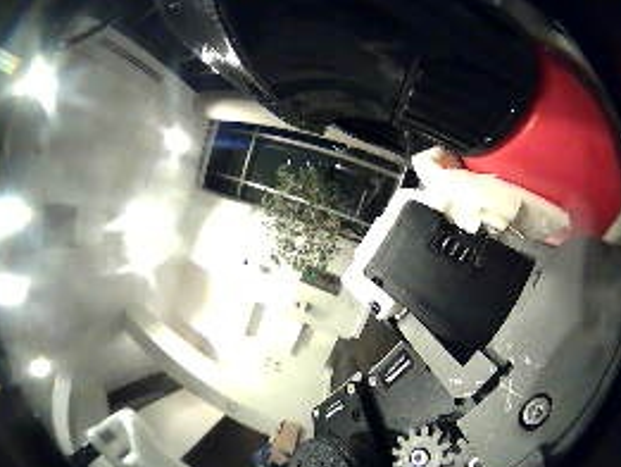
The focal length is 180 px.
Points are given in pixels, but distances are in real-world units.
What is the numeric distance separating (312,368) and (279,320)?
4.136 feet

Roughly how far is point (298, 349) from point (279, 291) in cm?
128.8

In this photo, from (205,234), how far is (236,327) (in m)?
2.056

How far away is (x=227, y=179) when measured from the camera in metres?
3.708

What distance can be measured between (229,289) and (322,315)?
191.8cm

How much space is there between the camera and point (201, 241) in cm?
349.7

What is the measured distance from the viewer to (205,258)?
3.466 m

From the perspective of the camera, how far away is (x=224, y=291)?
3.396 metres

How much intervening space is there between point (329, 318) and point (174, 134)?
4.527 meters

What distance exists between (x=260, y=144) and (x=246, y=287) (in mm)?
2963

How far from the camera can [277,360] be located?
10.531 feet

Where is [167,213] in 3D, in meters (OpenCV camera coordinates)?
(-2.866, -0.432, 3.038)

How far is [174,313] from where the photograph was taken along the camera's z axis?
346.9cm

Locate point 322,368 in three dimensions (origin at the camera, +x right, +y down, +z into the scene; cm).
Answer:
(23.6, 276.6, 314.7)

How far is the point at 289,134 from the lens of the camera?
3.436 metres

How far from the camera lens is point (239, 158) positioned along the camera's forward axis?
142.83 inches

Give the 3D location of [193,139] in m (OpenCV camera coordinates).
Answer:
(-2.409, -1.965, 3.088)

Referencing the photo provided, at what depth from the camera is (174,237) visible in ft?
10.904
